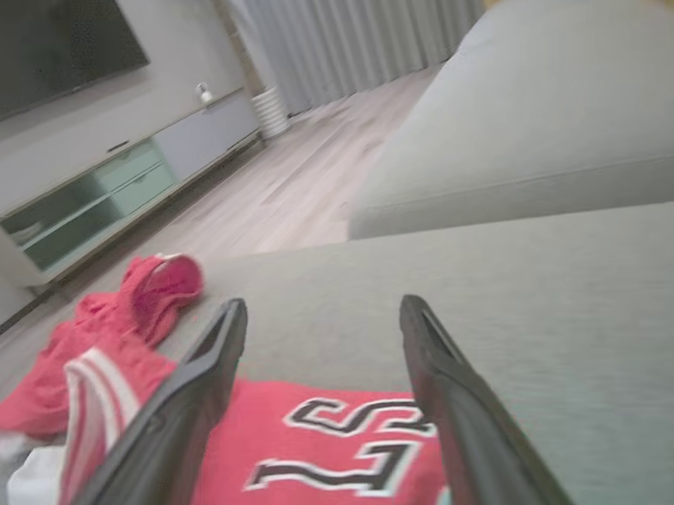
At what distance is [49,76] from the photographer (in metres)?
2.065

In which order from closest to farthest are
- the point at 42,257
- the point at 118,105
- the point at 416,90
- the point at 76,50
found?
the point at 42,257
the point at 76,50
the point at 118,105
the point at 416,90

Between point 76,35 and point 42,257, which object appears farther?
point 76,35

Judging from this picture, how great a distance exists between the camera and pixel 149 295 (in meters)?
0.367

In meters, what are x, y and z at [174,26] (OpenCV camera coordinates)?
(-1.223, -1.699, 2.897)

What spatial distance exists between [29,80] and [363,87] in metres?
2.603

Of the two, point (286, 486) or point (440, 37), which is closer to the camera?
point (286, 486)

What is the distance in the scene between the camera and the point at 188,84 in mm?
2973

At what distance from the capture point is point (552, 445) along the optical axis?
0.490 ft

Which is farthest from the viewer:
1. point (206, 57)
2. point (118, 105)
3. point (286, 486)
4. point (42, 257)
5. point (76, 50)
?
point (206, 57)

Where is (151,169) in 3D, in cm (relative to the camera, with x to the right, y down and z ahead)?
(-111.7, -49.7, 227.3)

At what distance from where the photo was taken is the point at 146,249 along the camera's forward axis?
2054mm

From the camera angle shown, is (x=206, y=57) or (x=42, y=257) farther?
(x=206, y=57)

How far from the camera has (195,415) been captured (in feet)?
0.230

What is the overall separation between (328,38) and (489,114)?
11.251 ft

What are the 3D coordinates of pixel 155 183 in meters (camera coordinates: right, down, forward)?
(-1.100, -0.417, 2.293)

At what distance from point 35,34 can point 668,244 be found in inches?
111.65

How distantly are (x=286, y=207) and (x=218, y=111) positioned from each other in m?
1.461

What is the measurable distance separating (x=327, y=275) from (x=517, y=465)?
0.290 m

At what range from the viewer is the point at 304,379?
0.773 feet

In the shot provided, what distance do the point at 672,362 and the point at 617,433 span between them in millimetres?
44

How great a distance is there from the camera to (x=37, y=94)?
2.009 m

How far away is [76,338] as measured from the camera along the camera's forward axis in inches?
12.97
